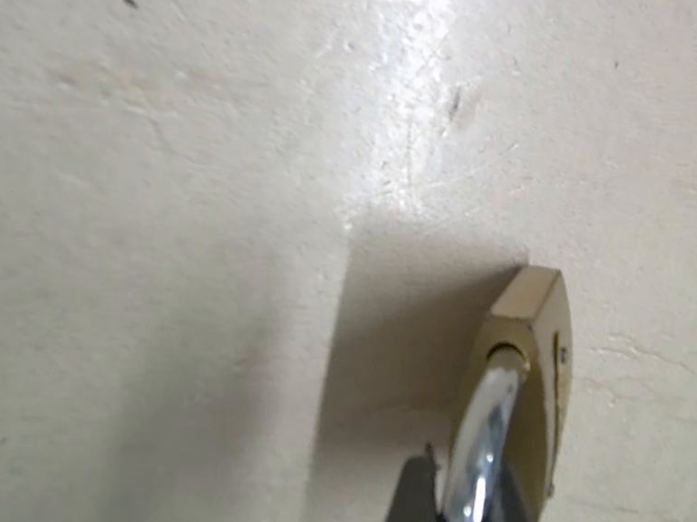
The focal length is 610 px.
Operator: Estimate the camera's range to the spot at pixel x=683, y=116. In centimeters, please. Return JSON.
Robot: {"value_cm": 14.7}
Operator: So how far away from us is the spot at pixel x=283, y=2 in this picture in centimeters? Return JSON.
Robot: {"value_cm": 10.3}
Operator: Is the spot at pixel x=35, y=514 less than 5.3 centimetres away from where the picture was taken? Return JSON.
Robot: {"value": false}
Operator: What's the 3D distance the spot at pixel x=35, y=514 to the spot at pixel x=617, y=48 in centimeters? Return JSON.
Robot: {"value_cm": 14.0}
